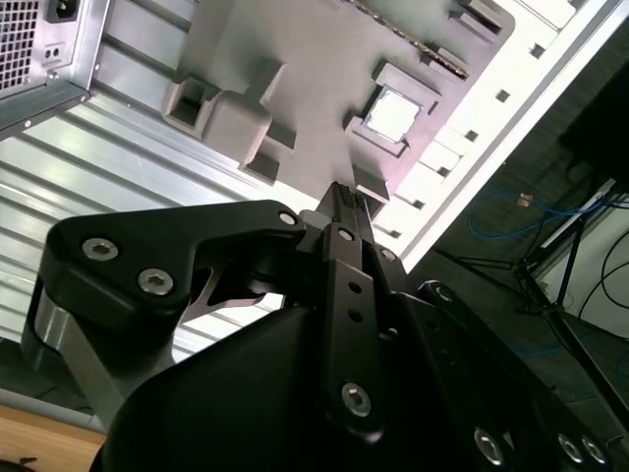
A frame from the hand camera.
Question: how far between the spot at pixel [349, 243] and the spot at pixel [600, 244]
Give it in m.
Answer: Around 1.427 metres, point to point.

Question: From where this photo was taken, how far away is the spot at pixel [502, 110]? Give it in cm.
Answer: About 33.2 centimetres from the camera.

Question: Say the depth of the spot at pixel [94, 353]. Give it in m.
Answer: It's roughly 0.069 metres from the lens.

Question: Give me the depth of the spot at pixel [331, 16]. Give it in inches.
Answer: Approximately 11.4 inches.

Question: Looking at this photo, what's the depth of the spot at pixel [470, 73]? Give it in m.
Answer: The camera is 0.286 metres from the spot at pixel [470, 73].

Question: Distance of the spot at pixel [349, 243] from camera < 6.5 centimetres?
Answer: No

